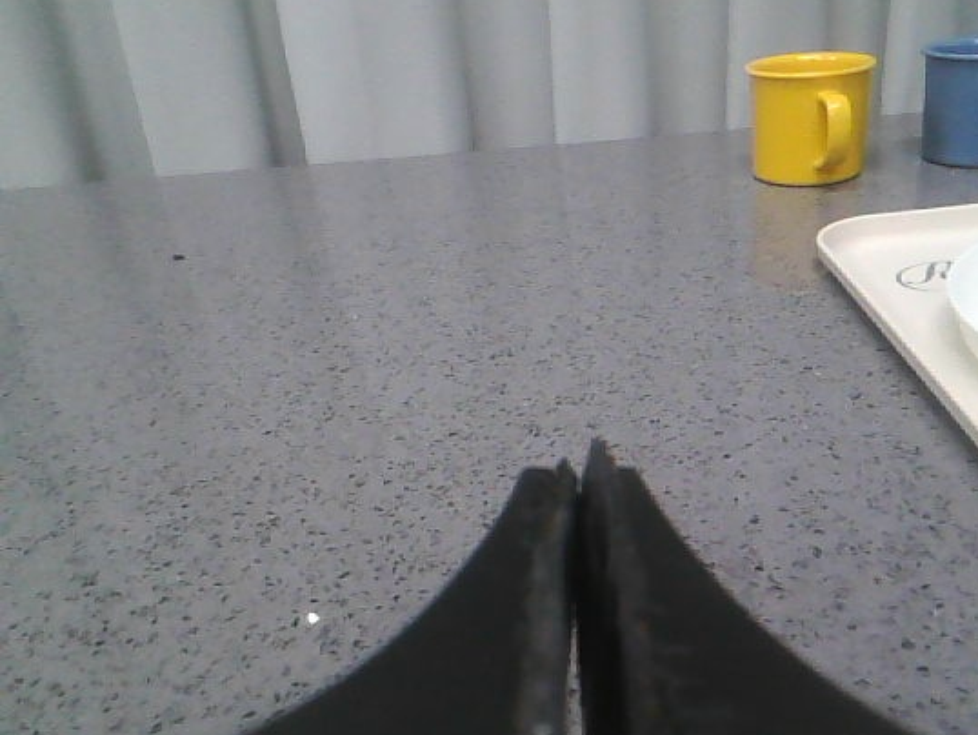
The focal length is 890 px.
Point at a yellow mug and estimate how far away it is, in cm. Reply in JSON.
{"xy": [809, 95], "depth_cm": 52.4}
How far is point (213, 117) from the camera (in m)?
0.698
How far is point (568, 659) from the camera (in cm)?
8.3
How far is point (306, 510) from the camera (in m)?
0.273
